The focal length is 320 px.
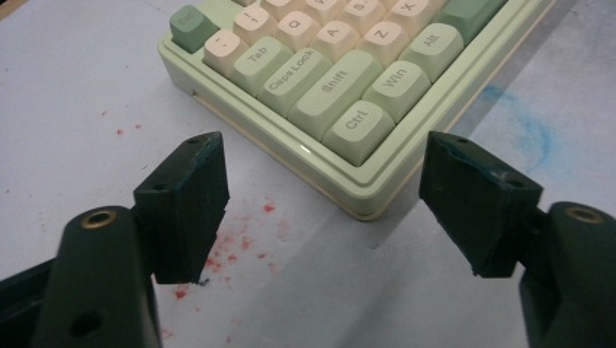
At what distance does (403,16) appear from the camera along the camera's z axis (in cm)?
13.1

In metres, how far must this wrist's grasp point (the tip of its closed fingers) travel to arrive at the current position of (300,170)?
0.028

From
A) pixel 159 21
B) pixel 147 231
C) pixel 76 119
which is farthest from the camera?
pixel 159 21

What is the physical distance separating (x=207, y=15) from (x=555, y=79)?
0.169 meters

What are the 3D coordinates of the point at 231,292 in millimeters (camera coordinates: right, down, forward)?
(-30, 47, 125)

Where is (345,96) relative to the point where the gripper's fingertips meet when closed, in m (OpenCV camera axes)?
(0.009, -0.025, 0.013)

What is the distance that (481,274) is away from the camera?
0.267ft

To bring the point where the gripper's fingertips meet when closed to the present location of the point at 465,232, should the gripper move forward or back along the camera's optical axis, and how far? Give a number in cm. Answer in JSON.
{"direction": "back", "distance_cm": 2.1}

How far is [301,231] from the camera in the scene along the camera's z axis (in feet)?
0.428

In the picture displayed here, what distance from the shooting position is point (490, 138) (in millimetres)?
130

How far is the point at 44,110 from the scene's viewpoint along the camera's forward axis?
208 mm

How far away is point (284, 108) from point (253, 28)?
0.151 feet

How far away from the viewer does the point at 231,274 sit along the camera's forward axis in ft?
0.421

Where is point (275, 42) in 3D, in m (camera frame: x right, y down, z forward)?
(-0.015, -0.058, 0.139)

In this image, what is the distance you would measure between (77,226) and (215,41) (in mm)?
104

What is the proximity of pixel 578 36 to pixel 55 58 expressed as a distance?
32.7cm

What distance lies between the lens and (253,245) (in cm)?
13.2

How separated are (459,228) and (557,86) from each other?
0.310 ft

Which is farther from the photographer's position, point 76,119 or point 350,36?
point 76,119

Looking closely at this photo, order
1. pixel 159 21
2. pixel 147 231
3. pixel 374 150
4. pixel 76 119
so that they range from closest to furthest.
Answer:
pixel 147 231, pixel 374 150, pixel 76 119, pixel 159 21

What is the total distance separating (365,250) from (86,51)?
247mm

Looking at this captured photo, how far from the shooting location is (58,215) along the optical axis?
163 mm

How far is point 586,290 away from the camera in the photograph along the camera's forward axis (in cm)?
5.3

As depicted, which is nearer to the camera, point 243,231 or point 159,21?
point 243,231

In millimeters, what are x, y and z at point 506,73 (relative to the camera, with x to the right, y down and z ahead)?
(90, -46, 142)

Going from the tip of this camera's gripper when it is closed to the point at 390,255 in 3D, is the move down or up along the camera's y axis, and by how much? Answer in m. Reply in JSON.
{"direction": "down", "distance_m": 0.035}

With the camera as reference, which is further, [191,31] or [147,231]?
[191,31]
